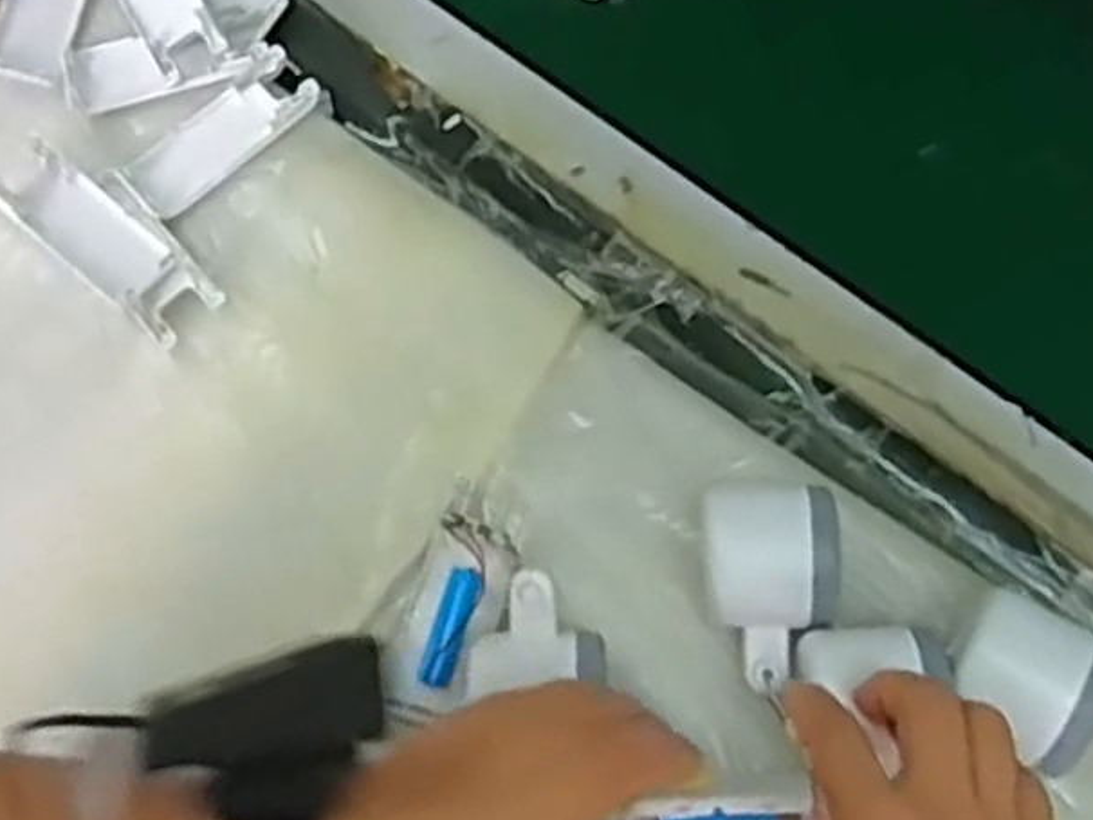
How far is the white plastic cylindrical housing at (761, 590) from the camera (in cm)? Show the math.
Edges: (767, 483), (767, 698)
Actual span ~ 9.0 cm
Span in pixels = 698 - 483 = 215 px
Focal length ~ 1230 px
Distance from the camera = focal length * actual span / span in pixels = 1230 * 9.0 / 215 = 51.5 cm
